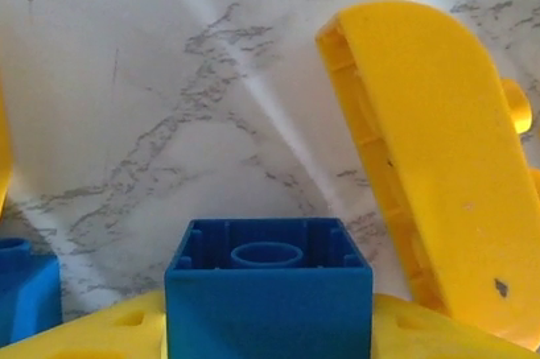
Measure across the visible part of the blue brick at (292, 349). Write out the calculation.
Physical span: about 3.1 cm
Edges: (168, 349), (370, 349)
Span in pixels = 370 - 168 = 202 px
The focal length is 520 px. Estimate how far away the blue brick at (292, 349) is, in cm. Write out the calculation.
Distance = focal length * physical span / span in pixels = 520 * 3.1 / 202 = 8.0 cm
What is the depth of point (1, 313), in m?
0.084
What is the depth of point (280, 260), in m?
0.094
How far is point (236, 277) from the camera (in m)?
0.077
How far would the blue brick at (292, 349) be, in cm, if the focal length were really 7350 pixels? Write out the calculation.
Distance = focal length * physical span / span in pixels = 7350 * 3.1 / 202 = 112.8 cm
